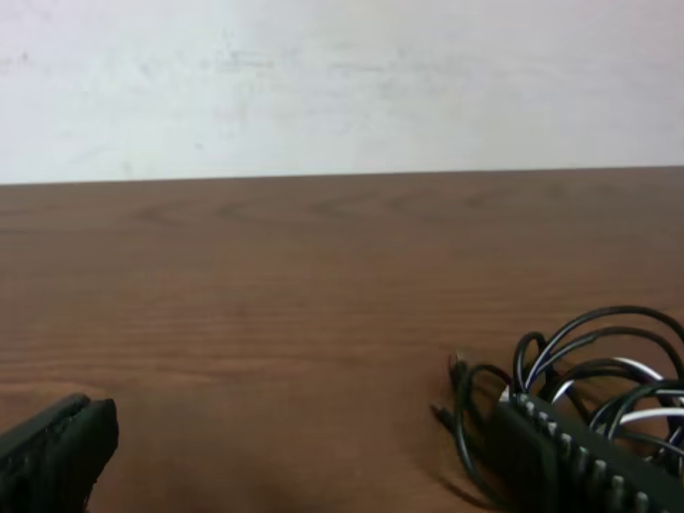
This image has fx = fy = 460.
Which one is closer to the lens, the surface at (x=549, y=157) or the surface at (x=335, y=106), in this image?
The surface at (x=335, y=106)
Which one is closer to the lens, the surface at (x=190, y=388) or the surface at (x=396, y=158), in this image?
The surface at (x=190, y=388)
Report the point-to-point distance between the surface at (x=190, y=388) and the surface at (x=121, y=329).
8.4 centimeters
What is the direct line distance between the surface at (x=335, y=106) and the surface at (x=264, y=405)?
41.5 centimeters
